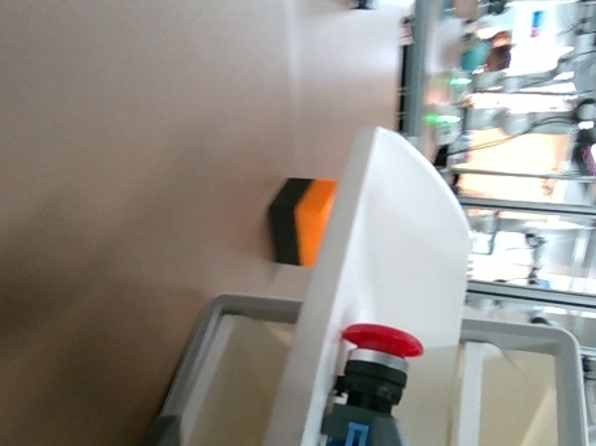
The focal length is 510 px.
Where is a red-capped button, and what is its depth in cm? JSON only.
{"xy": [376, 337], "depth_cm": 21.9}
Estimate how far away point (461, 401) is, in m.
0.352
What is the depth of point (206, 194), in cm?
40.7
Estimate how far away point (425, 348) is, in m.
0.349
